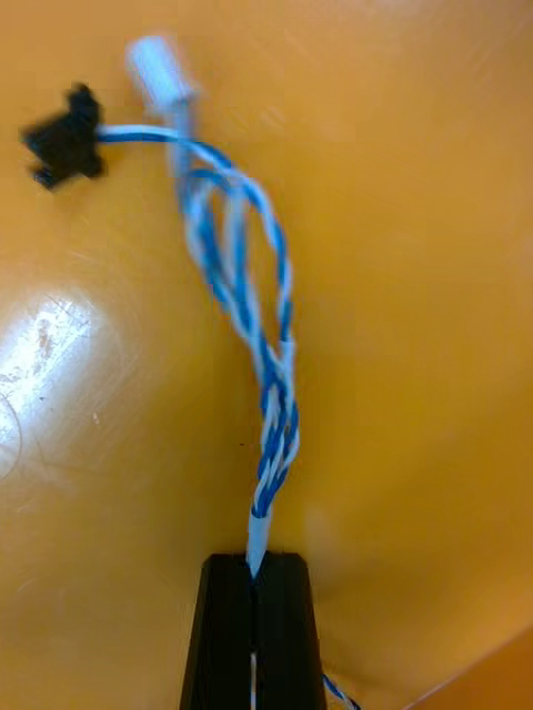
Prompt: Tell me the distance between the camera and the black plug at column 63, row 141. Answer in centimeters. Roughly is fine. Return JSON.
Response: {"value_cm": 6}

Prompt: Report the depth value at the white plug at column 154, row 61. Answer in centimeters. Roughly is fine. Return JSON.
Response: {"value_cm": 6}

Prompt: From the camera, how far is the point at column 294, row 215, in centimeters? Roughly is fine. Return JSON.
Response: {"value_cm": 7}

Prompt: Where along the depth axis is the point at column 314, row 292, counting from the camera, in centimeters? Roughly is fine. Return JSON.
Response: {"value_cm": 8}

